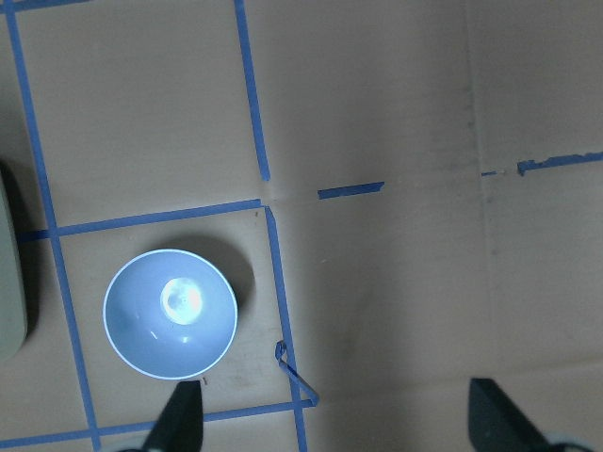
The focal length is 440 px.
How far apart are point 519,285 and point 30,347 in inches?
22.21

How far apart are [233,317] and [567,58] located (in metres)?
0.46

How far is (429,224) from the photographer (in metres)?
0.49

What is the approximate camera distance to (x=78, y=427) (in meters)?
0.51

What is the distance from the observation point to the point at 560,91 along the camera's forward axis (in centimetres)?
47.3

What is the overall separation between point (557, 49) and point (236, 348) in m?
0.49

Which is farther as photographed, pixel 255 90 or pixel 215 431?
pixel 215 431

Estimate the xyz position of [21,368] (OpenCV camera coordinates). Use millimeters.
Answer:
(-328, 166, 501)

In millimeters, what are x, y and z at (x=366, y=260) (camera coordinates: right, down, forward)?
(69, 40, 492)

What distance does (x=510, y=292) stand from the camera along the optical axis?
1.632 ft

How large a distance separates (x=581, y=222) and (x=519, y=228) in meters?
0.07

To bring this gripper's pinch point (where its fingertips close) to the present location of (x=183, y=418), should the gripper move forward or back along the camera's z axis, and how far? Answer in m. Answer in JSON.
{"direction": "back", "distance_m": 0.038}

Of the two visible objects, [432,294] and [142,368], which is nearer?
[142,368]

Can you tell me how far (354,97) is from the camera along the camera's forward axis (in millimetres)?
472

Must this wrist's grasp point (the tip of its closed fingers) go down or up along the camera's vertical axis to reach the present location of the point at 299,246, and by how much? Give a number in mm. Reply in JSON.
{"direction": "up", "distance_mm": 35}

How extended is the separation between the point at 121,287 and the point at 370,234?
0.907ft

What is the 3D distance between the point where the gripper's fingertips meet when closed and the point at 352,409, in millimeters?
388

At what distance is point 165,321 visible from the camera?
496 millimetres

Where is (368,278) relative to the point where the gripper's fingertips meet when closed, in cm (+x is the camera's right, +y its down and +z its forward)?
(6.0, 0.2, 33.4)

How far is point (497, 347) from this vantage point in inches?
19.87

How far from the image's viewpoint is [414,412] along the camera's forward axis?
51.3 cm

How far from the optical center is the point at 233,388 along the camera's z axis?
0.51 metres

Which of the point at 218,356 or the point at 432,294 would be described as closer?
the point at 218,356

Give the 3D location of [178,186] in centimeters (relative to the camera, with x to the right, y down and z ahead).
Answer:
(-14.0, -4.2, 48.1)

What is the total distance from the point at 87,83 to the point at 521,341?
1.851 feet
